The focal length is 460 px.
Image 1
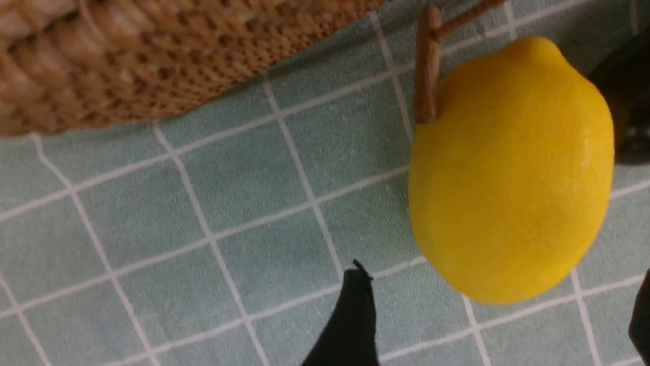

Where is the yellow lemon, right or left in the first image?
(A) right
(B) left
A
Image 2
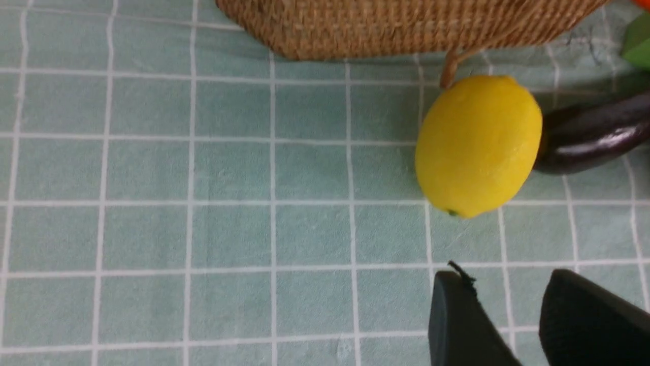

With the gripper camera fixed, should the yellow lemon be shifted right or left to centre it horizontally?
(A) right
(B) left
B
